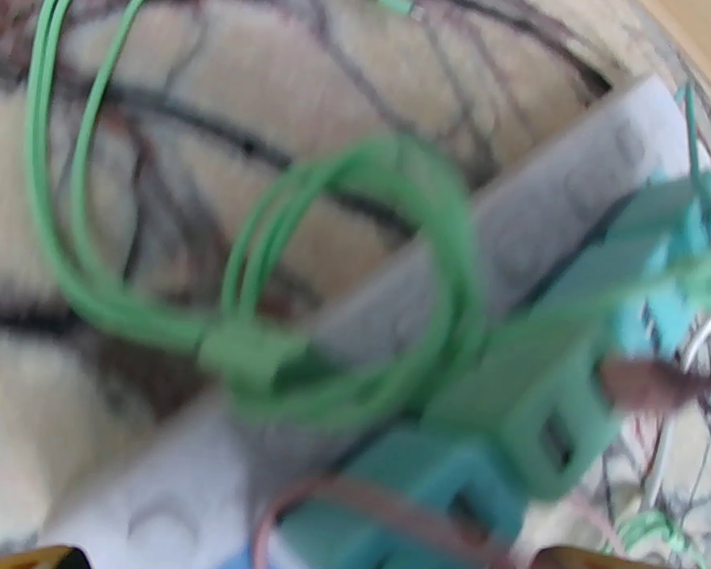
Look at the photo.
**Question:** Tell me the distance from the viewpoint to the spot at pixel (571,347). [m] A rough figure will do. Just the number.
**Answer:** 0.11

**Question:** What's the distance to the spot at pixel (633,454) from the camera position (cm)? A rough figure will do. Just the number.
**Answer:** 22

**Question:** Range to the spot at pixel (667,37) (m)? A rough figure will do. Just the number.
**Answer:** 0.28

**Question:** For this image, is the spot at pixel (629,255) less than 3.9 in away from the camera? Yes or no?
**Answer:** No.

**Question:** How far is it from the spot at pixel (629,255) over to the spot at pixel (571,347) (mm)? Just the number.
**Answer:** 45

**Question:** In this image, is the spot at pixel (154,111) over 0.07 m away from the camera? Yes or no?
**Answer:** Yes.

